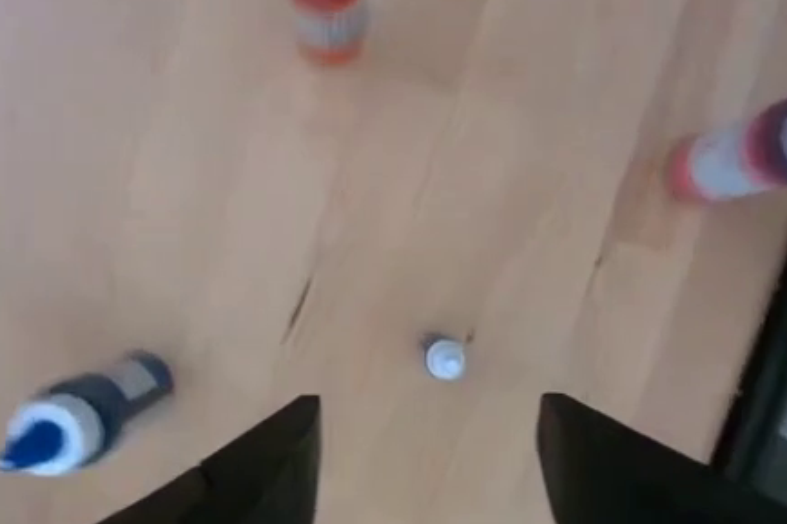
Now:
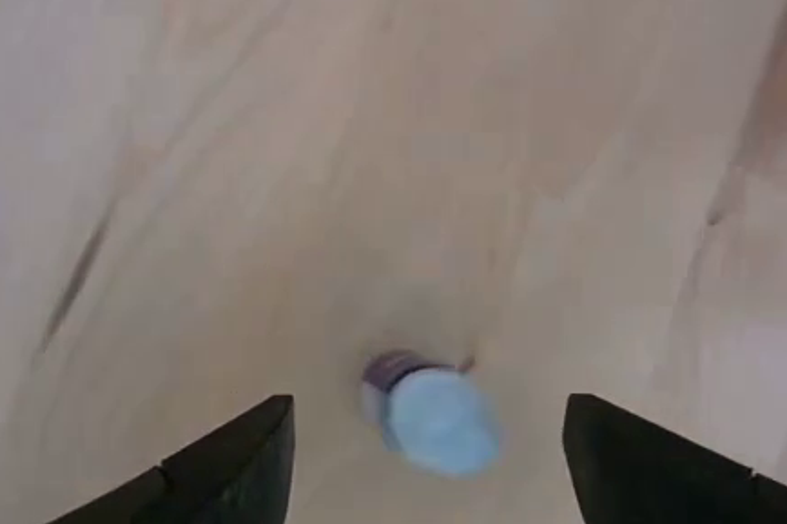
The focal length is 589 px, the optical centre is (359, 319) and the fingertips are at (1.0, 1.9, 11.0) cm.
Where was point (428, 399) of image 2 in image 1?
[438, 352]
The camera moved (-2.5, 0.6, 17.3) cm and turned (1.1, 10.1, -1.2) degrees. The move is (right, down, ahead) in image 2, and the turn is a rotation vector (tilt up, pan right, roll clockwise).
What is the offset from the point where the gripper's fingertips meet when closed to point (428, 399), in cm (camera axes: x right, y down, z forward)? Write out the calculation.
Match in image 1: (438, 352)
Lens distortion: small
Corrected for the turn = (438, 352) rotated by (-1.1, -10.1, 1.2) degrees = (333, 364)
Parallax in x = 333 - 428 = -95 px
Pixels from centre = 333 - 359 = -26 px
Depth = (focal length · move right - pixels from centre · move ahead) / parallax = (589 · (-2.5) - (-26) · 17.3) / (-95) = (-1472.5 - (-449.8)) / (-95) = -1022.7 / (-95) = 10.8 cm
Right of the camera = (x - centre x) · depth / focal length = (428 - 359) · 10.8 / 589 = 1.3 cm
Down from the camera = (y - centre y) · depth / focal length = (399 - 319) · 10.8 / 589 = 1.5 cm
From the fingertips = (right, down, depth) - fingertips = (1.3, 1.5, 10.8) - (1.0, 1.9, 11.0) = (0.3, -0.4, -0.2) cm
Is that point where the fingertips would close? yes
